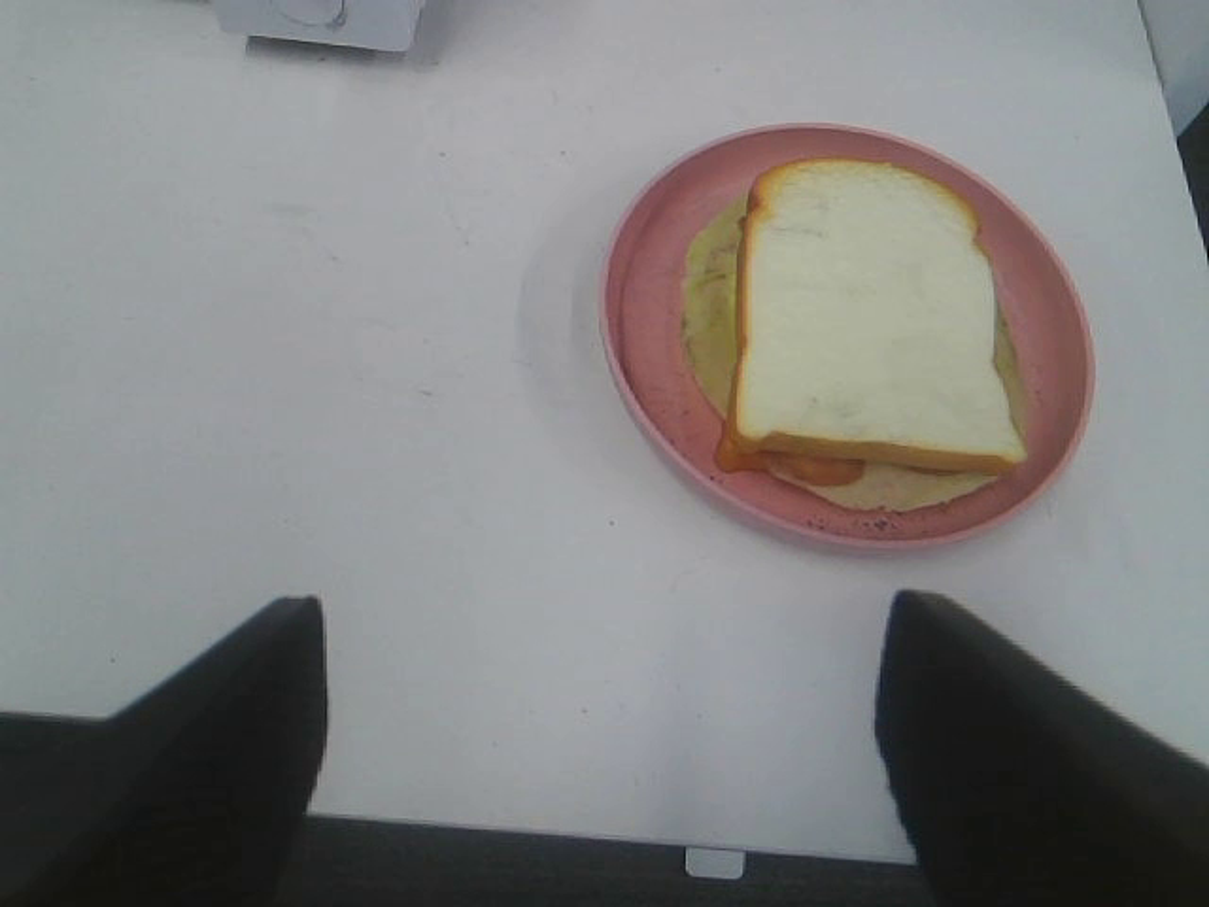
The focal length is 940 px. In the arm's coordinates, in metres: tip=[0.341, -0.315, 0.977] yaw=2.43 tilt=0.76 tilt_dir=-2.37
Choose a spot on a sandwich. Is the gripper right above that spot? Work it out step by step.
Sandwich: pixel (869, 341)
Going straight down, the gripper lands at: (536, 757)
Error right in the image ≈ 0.126 m
Error up in the image ≈ 0.152 m
Image right, in the arm's axes = (cos(yaw), sin(yaw)) = (cos(2.43), sin(2.43)) = (-0.757, 0.653)
Image up, in the arm's axes = (-sin(yaw), cos(yaw)) = (-0.653, -0.757)
Move = error right × image right + error up × image up = 0.126 × (-0.757, 0.653) + 0.152 × (-0.653, -0.757) = (-0.195, -0.033) m
New position = tip + move = (0.341, -0.315) + (-0.195, -0.033) = (0.146, -0.348) m
Length of the move = √((-0.195)² + (-0.033)²) = 0.198 m
Lined up (within 0.02 m)? 0.198 ≥ 0.02, so no
